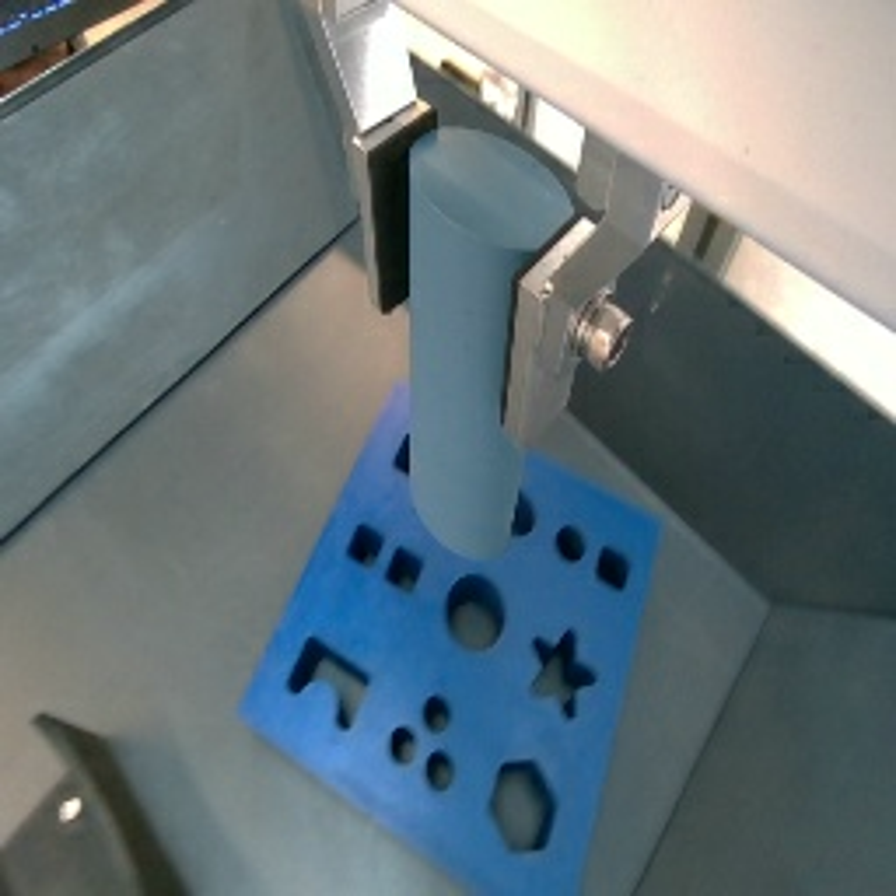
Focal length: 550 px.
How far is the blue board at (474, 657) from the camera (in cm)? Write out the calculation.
True size: about 22.8 cm
Edge pixels: (305, 573), (615, 728)
Apparent size = sqrt((615 - 305)^2 + (728 - 573)^2) = 347 px
Distance = focal length * true size / apparent size = 550 * 22.8 / 347 = 36.1 cm
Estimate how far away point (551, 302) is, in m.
0.109
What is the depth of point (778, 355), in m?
0.367
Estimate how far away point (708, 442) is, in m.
0.427
